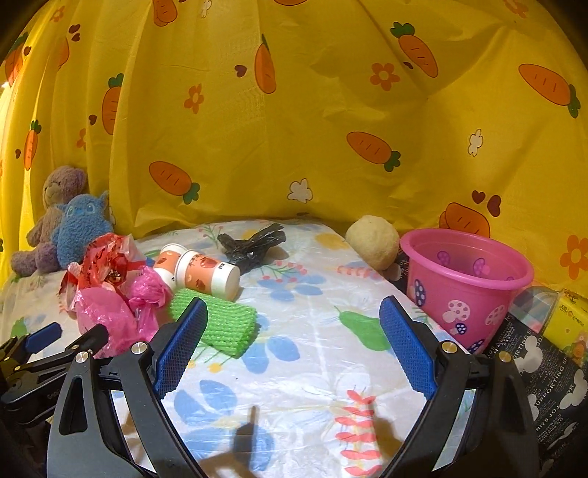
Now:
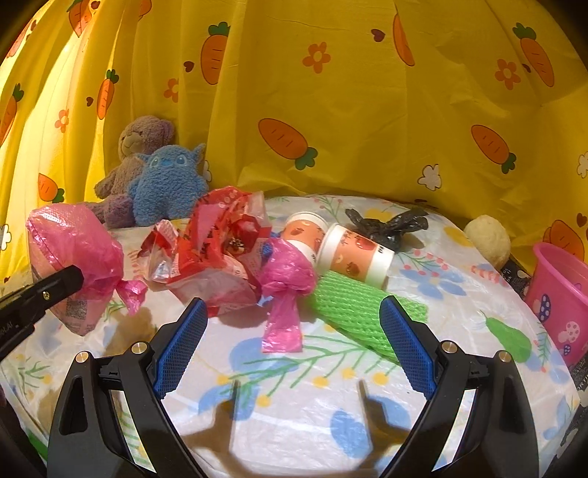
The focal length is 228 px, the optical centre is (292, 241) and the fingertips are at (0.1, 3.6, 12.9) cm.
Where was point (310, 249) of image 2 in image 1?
[170, 273]
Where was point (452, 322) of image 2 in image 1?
[297, 320]
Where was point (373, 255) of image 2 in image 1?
[214, 271]
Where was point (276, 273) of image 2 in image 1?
[135, 291]
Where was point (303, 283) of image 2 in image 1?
[154, 298]
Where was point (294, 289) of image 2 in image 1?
[148, 302]
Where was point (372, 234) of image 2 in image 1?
[234, 253]
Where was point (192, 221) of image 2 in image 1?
[83, 262]
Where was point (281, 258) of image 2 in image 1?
[139, 280]
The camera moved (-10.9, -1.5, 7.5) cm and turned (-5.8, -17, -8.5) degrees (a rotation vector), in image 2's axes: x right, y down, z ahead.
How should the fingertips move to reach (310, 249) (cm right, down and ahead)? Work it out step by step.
In image 1: (170, 273)
Lens distortion: too large to triangulate
Depth by eye ~ 26.5 cm
Right of the camera = (x - centre x) * depth / focal length = (310 - 292) * 26.5 / 228 = 2.1 cm
Down from the camera = (y - centre y) * depth / focal length = (249 - 241) * 26.5 / 228 = 0.9 cm
From the fingertips = (right, down, depth) - fingertips = (2.1, 0.9, 26.5) - (0.1, 3.6, 12.9) = (2.0, -2.7, 13.6) cm
Is that point where the fingertips would close? no
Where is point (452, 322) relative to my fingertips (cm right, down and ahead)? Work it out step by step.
In image 1: (297, 320)
Lens distortion: too large to triangulate
Depth by eye ~ 20.2 cm
Right of the camera ~ 18.6 cm
Down from the camera ~ 9.4 cm
From the fingertips = (right, down, depth) - fingertips = (18.6, 9.4, 20.2) - (0.1, 3.6, 12.9) = (18.5, 5.8, 7.3) cm
Is that point where the fingertips would close? no
